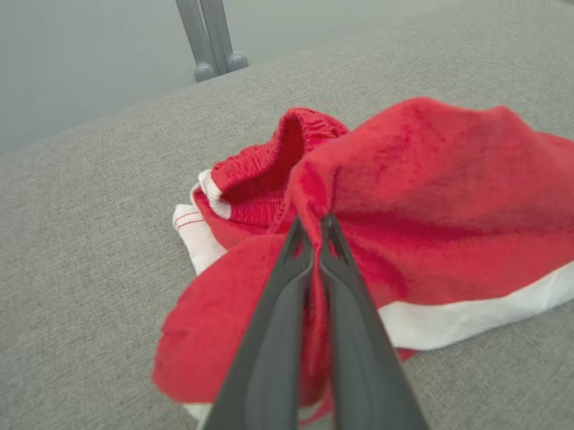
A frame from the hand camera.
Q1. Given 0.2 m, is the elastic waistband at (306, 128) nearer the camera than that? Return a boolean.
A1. true

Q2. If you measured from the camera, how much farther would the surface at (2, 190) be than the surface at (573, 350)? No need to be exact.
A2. about 0.08 m

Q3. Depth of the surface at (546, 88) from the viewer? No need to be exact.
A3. about 0.25 m

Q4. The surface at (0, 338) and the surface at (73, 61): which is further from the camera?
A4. the surface at (73, 61)

